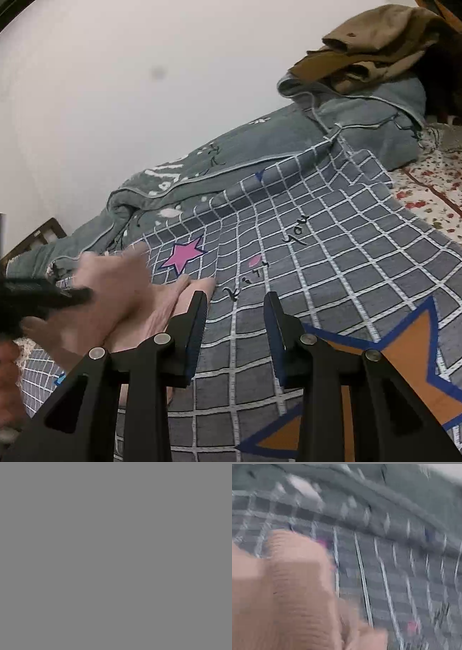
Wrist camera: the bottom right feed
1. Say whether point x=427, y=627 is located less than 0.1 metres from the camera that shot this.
No
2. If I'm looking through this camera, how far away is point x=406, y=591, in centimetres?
35.0
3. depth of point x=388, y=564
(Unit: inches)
15.6
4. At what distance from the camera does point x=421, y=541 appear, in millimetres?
417
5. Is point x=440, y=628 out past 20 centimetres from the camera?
Yes
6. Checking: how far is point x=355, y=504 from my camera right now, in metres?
0.419
